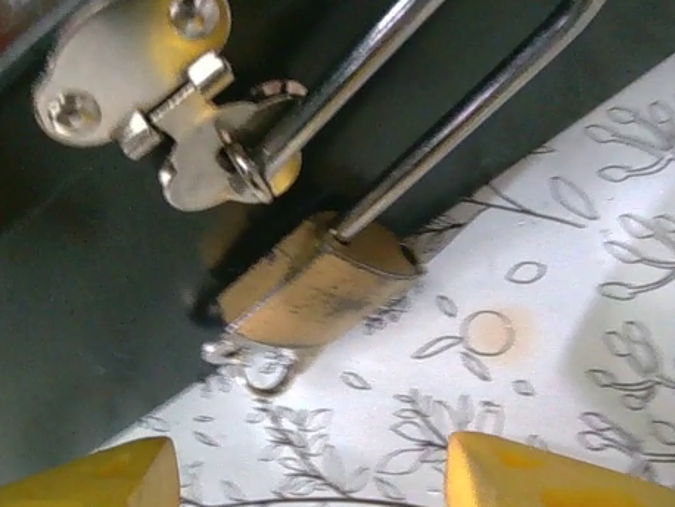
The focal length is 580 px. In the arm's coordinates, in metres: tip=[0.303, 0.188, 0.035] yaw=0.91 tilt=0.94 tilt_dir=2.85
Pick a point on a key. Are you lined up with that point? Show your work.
Key: at (249, 361)
Where the gripper would land, going straight down: (362, 469)
Gap right in the image ≈ -0.026 m
Gap up in the image ≈ 0.023 m
Image right, in the arm's axes = (cos(yaw), sin(yaw)) = (cos(0.91), sin(0.91)) = (0.614, 0.790)
Image up, in the arm's axes = (-sin(yaw), cos(yaw)) = (-0.790, 0.614)
Move = gap right × image right + gap up × image up = -0.026 × (0.614, 0.790) + 0.023 × (-0.790, 0.614) = (-0.034, -0.006) m
New position = tip + move = (0.303, 0.188) + (-0.034, -0.006) = (0.269, 0.182) m
Length of the move = √((-0.034)² + (-0.006)²) = 0.035 m
Lined up (within 0.02 m)? 0.035 ≥ 0.02, so no
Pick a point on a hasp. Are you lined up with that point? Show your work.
Hasp: at (146, 84)
Where the gripper would land, going straight down: (362, 469)
Gap right in the image ≈ 0.004 m
Gap up in the image ≈ 0.039 m
Image right, in the arm's axes = (cos(yaw), sin(yaw)) = (cos(0.91), sin(0.91)) = (0.614, 0.790)
Image up, in the arm's axes = (-sin(yaw), cos(yaw)) = (-0.790, 0.614)
Move = gap right × image right + gap up × image up = 0.004 × (0.614, 0.790) + 0.039 × (-0.790, 0.614) = (-0.028, 0.027) m
New position = tip + move = (0.303, 0.188) + (-0.028, 0.027) = (0.275, 0.215) m
Length of the move = √((-0.028)² + 0.027²) = 0.039 m
Lined up (within 0.02 m)? 0.039 ≥ 0.02, so no
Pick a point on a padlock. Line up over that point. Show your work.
Padlock: at (316, 288)
Where the gripper would land, going straight down: (362, 469)
Gap right in the image ≈ 0.006 m (as if seen from straight overhead; perspective puts the point's pixel left of the landing spot)
Gap up in the image ≈ 0.027 m
Image right, in the arm's axes = (cos(yaw), sin(yaw)) = (cos(0.91), sin(0.91)) = (0.614, 0.790)
Image up, in the arm's axes = (-sin(yaw), cos(yaw)) = (-0.790, 0.614)
Move = gap right × image right + gap up × image up = 0.006 × (0.614, 0.790) + 0.027 × (-0.790, 0.614) = (-0.018, 0.021) m
New position = tip + move = (0.303, 0.188) + (-0.018, 0.021) = (0.285, 0.209) m
Length of the move = √((-0.018)² + 0.021²) = 0.028 m
Already lined up (within 0.02 m)? 0.028 ≥ 0.02, so no
